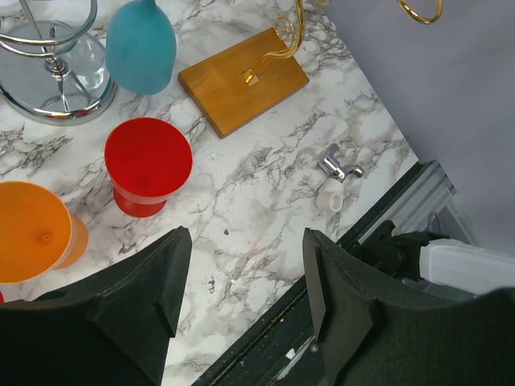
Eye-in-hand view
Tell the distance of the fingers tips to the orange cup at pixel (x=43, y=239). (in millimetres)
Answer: ~321 mm
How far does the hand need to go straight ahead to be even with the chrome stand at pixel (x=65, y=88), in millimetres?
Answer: ~307 mm
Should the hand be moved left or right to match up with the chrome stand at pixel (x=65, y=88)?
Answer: Left
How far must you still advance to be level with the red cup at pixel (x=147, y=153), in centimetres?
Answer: ~16.1 cm
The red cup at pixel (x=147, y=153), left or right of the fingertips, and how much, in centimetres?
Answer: 10.9 cm left
